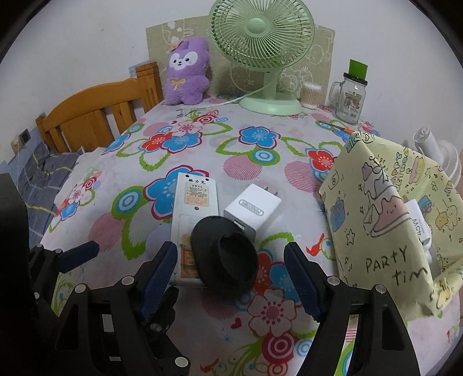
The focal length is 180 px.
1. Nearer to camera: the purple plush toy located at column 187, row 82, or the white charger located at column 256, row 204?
white charger
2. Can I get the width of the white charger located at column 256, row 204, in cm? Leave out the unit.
3.6
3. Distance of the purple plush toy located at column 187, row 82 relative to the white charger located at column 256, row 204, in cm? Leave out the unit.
41.9
